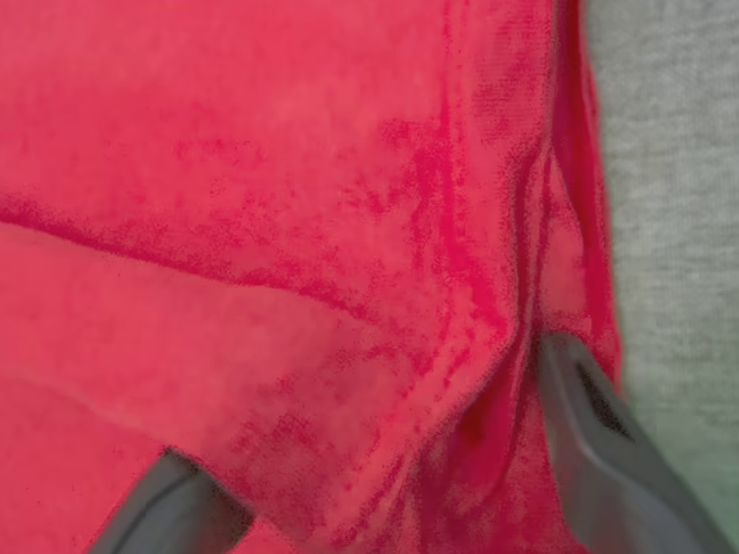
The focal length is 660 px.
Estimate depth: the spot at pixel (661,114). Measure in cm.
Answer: ~10 cm.
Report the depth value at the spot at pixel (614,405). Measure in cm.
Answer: ~8 cm.
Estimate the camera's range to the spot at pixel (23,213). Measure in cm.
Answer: ~13 cm.
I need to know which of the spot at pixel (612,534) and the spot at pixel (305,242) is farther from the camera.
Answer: The spot at pixel (305,242).
